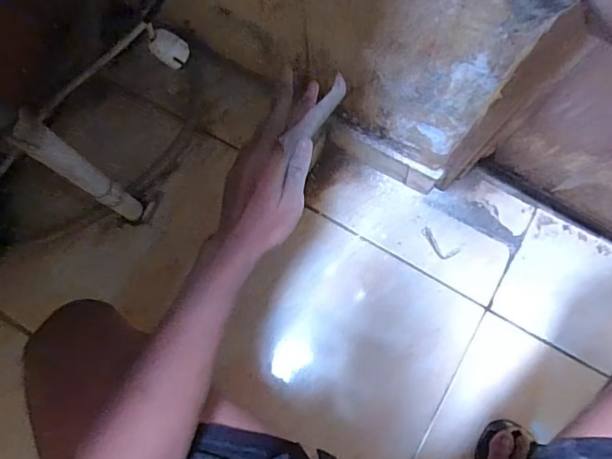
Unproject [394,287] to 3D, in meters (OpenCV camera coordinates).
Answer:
(0.146, 0.097, 0.762)

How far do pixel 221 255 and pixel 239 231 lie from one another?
0.095ft

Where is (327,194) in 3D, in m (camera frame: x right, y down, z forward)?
(0.038, -0.061, 0.812)

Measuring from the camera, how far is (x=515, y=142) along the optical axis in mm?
690

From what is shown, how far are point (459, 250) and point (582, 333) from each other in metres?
0.236

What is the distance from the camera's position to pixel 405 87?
1.906 feet

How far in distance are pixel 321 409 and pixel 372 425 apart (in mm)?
81

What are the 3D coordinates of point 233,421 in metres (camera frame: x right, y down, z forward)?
(-0.074, 0.195, 0.469)

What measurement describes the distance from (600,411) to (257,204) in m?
0.385

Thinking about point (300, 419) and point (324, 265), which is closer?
point (300, 419)

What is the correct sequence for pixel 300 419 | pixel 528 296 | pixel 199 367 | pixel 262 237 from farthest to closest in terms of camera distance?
1. pixel 528 296
2. pixel 300 419
3. pixel 262 237
4. pixel 199 367

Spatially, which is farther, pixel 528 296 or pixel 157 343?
pixel 528 296

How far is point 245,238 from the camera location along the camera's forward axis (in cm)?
44.0

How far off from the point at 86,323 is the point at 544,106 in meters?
0.624

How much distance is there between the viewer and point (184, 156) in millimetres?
744

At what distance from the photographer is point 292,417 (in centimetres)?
68.3

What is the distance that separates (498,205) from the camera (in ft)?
2.612

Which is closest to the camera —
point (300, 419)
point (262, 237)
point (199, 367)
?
point (199, 367)

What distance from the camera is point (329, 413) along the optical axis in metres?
0.700

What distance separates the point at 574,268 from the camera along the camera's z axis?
0.762m

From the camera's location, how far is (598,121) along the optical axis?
0.576 m

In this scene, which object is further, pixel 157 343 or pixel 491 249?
pixel 491 249

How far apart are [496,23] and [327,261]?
0.446 metres
